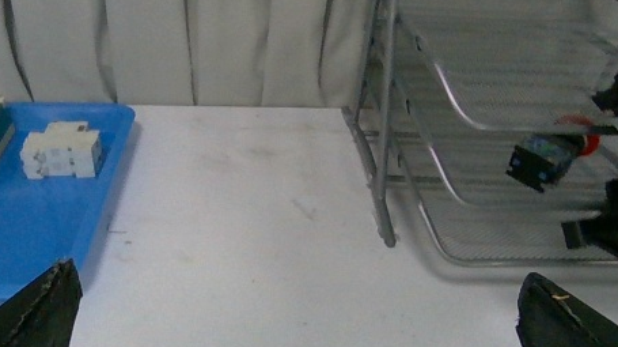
Between the white component at pixel x=61, y=151 and the silver rack at pixel x=458, y=91, which is at greater depth?
A. the white component
B. the silver rack
A. the white component
need width of the white component at pixel x=61, y=151
A. 5.5 centimeters
B. 8.2 centimeters
B. 8.2 centimeters
What is the direct line distance between the silver rack at pixel x=458, y=91 and the button at pixel x=549, y=157?
A. 13.1 centimeters
B. 8.4 centimeters
B. 8.4 centimeters
camera to the button at pixel x=549, y=157 distance pls
A. 22.9 centimeters
B. 13.6 centimeters
C. 8.0 centimeters
D. 38.6 centimeters
D. 38.6 centimeters
